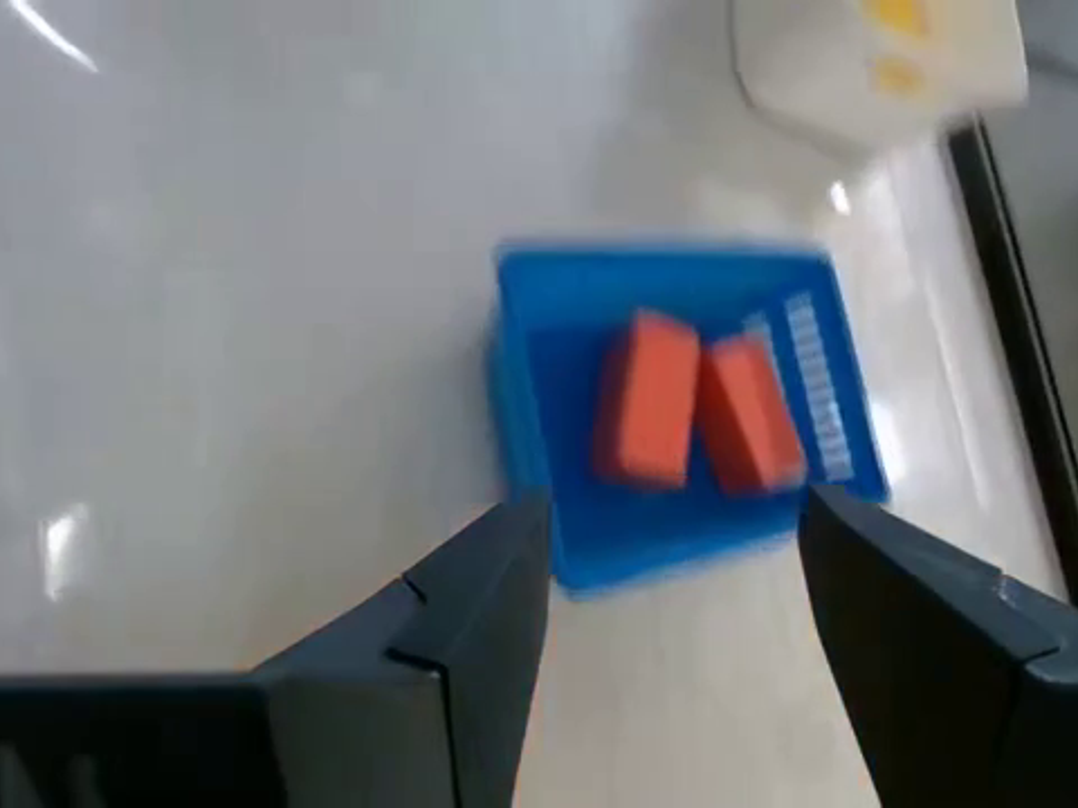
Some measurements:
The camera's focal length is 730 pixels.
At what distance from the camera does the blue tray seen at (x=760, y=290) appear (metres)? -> 0.316 metres
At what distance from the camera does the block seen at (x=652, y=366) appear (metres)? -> 0.286 metres
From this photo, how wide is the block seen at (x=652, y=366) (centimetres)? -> 3.6 centimetres
